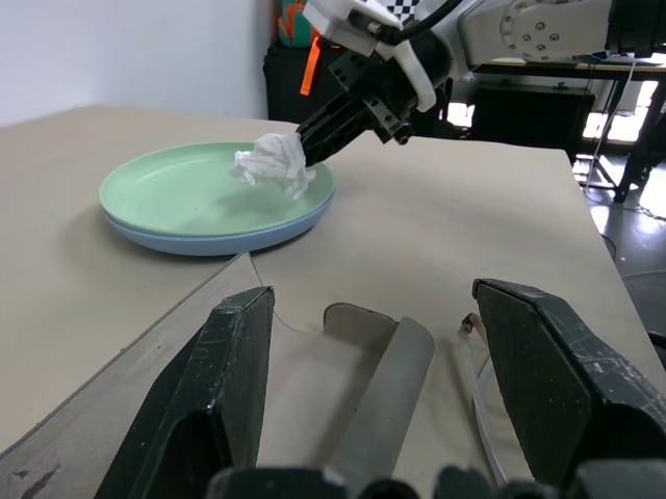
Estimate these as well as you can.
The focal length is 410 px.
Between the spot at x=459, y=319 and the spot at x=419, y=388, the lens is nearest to the spot at x=419, y=388.
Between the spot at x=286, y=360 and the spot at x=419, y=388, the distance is 71 mm.
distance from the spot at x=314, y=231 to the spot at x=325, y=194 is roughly 35 mm
